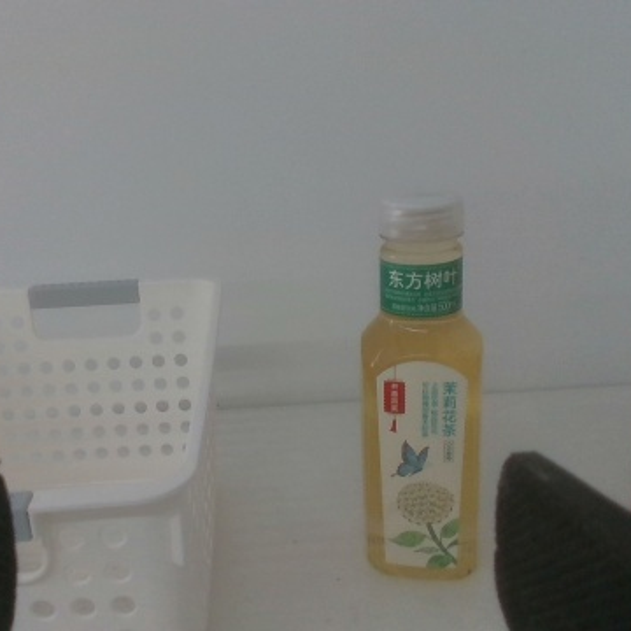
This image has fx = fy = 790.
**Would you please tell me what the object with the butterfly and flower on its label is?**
It is a bottle of jasmine tea.

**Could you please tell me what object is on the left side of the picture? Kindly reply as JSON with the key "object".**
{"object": "white plastic basket"}

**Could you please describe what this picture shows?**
The picture shows a bottle of yellowish tea standing beside a white perforated plastic basket on a pale surface, with dark gripper fingers at the edges of the view.

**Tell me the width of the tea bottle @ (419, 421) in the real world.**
56 millimetres

